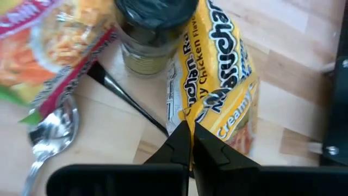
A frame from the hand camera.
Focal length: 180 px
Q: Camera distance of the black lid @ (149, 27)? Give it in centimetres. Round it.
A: 9 cm
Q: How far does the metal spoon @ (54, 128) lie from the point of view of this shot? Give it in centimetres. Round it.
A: 14 cm
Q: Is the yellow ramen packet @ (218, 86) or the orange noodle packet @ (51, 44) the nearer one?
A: the yellow ramen packet
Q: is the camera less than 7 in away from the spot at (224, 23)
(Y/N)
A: Y
